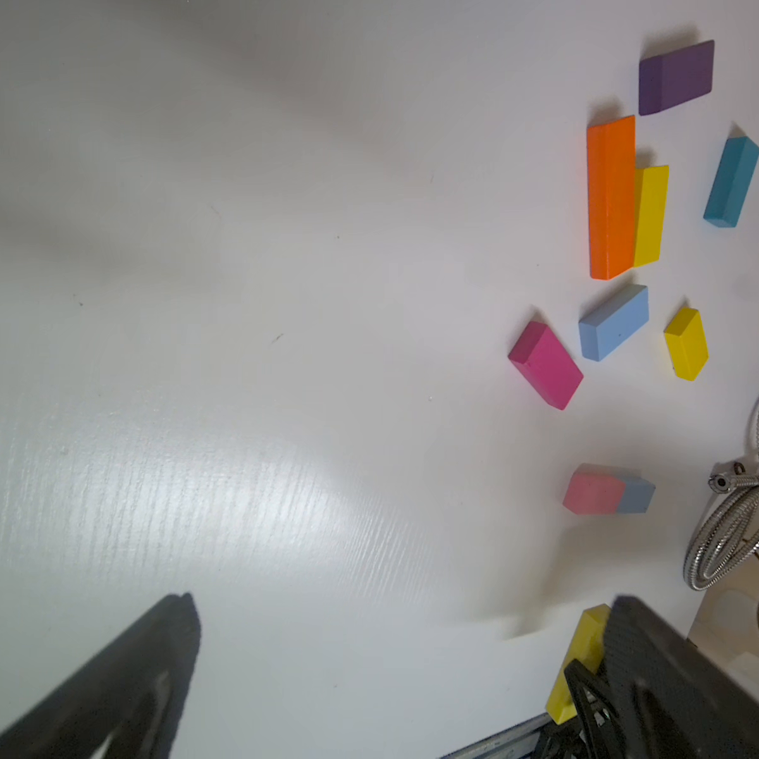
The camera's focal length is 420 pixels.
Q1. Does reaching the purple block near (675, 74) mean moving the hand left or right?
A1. right

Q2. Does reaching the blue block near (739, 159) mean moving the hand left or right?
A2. right

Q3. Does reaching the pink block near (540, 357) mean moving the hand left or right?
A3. right

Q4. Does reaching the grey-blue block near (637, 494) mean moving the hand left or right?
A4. right

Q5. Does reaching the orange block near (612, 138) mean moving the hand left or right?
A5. right

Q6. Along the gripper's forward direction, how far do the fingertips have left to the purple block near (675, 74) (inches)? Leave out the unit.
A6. 10.1

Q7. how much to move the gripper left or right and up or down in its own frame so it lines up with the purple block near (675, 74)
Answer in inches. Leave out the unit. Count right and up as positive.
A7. 6.8, 5.0

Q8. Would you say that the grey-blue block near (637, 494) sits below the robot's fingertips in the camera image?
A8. no

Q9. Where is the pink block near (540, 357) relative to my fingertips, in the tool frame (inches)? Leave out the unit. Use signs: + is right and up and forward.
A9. 3.5, -0.9, 7.3

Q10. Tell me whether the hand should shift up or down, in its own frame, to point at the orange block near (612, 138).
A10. up

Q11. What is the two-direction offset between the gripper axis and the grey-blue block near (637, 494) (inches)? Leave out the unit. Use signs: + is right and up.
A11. 8.5, -7.0

